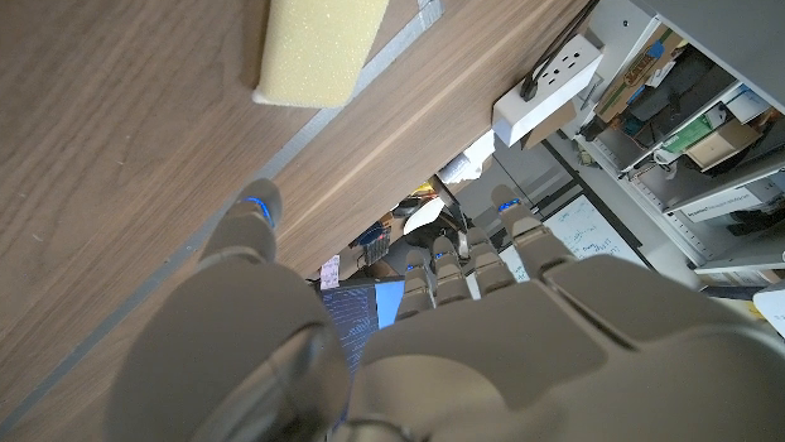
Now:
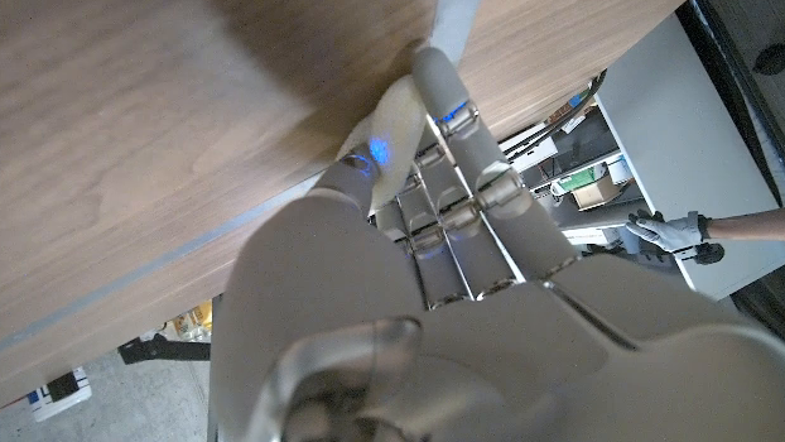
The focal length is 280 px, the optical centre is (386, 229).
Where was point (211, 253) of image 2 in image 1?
[294, 183]
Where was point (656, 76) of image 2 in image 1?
out of view
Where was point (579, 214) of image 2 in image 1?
[707, 178]
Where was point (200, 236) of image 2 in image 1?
[282, 149]
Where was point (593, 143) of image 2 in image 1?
[697, 87]
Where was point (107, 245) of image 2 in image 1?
[229, 135]
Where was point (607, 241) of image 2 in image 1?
[762, 202]
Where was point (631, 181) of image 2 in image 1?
[773, 114]
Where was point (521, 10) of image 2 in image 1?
out of view
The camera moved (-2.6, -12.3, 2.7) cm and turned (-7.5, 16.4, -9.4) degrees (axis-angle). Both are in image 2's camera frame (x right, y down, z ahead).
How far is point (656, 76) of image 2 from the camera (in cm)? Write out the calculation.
Same point in image 1: out of view, so can't triangulate
Depth ≈ 104.8 cm
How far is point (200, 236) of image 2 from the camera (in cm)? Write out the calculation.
Same point in image 1: (282, 149)
Lens distortion: small
Without the rotation = (282, 149) rotated by (7.5, -16.4, 9.4) degrees = (190, 62)
Disparity in y = 62 - 236 = -174 px
Pixels from centre = 62 - 229 = -167 px
Depth = (focal length * move down - pixels from centre * move ahead) / disparity = (280 * (-12.3) - (-167) * 2.7) / (-174) = (-3444 - (-450.9)) / (-174) = -2993.1 / (-174) = 17.2 cm
